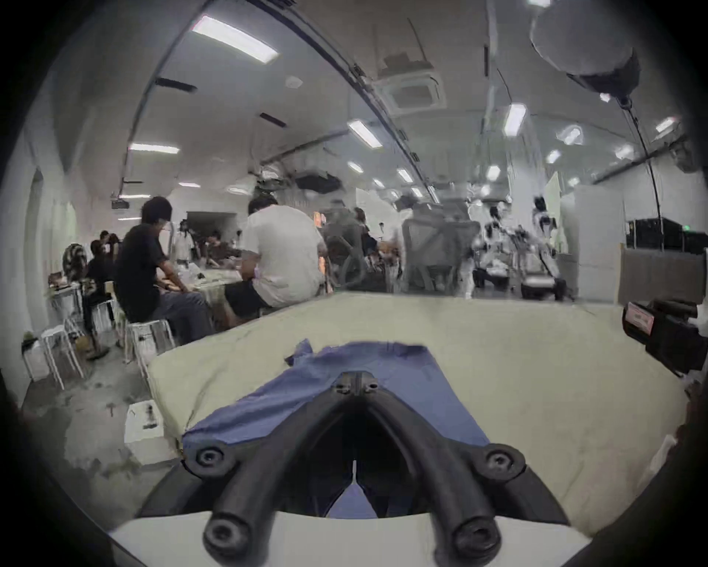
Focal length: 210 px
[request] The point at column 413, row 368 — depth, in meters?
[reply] 0.459
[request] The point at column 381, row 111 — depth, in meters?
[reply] 3.414
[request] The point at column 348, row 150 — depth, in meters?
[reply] 6.224
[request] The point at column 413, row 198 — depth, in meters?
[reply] 1.572
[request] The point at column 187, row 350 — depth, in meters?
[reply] 0.553
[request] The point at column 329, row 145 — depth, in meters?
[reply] 6.078
